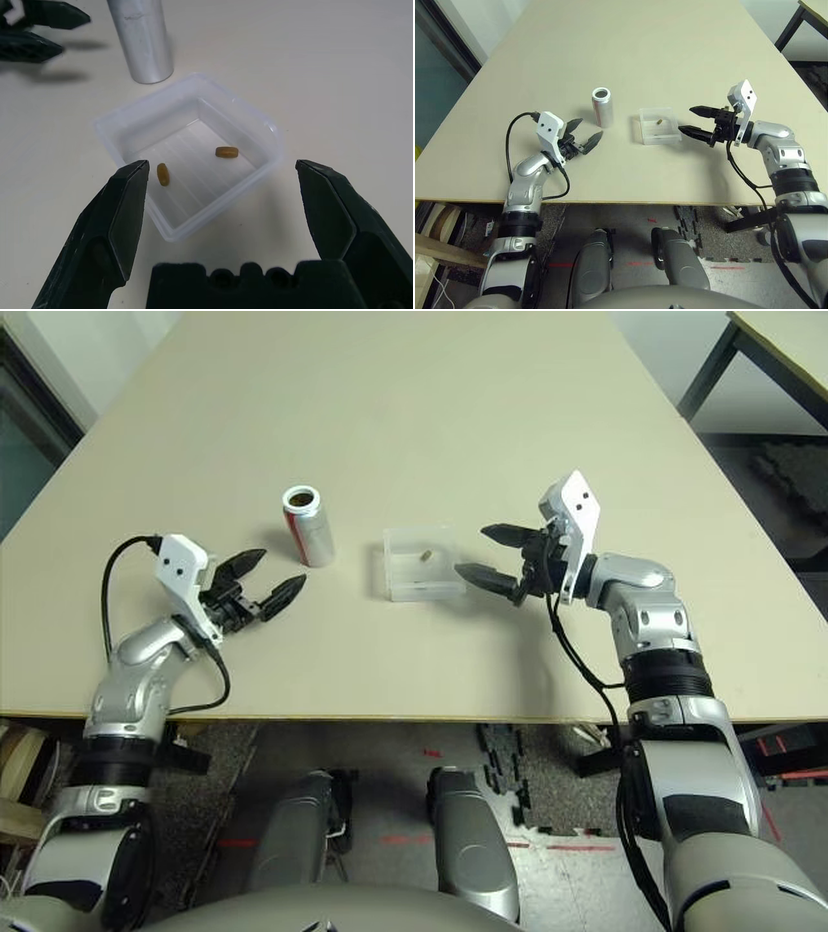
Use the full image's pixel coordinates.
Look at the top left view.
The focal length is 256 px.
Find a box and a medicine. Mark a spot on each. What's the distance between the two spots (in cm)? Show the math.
Box: pixel (116, 125), depth ≈ 20.3 cm
Medicine: pixel (227, 152), depth ≈ 20.6 cm
Difference in the image plane ≈ 9.1 cm
Depth difference = 20.6 - 20.3 = 0.3 cm
Total distance = √(difference in the image plane² + depth difference²) = √(9.1² + 0.3²) = 9.1 cm
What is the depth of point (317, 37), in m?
0.342
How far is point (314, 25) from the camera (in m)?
0.372
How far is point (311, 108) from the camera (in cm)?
24.2
